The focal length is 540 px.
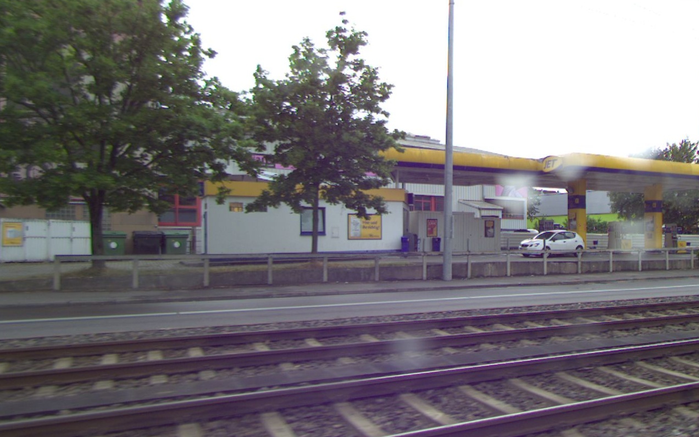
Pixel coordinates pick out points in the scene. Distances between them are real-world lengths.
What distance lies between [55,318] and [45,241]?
17926mm

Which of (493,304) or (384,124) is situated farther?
(384,124)

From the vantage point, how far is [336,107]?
1911 centimetres

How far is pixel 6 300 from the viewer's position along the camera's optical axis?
14066 mm

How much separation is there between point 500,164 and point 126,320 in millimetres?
22067

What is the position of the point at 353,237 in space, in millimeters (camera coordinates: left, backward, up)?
(-251, -26522, -889)

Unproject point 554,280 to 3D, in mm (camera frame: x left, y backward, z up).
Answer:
(-7888, -19943, -2275)

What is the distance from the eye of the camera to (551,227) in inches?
1111

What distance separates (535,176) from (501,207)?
24.2 meters

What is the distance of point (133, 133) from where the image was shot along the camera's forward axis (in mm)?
16653

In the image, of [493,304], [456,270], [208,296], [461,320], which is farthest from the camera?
[456,270]

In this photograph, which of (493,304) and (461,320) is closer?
(461,320)

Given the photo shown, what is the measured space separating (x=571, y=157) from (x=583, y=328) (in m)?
20.2

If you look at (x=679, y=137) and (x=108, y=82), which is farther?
(x=679, y=137)

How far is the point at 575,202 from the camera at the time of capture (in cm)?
3140

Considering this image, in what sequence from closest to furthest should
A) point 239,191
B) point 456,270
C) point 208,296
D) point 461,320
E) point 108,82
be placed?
point 461,320 < point 208,296 < point 108,82 < point 456,270 < point 239,191

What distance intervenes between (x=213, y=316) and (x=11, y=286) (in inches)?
345

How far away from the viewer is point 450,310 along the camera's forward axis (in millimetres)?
10228

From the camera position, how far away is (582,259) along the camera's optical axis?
78.1 ft

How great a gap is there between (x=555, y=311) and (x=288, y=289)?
336 inches

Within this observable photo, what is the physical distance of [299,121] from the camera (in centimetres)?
1754

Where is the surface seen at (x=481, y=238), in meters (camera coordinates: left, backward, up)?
(-8.56, -34.12, -1.22)

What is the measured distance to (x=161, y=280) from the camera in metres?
17.5
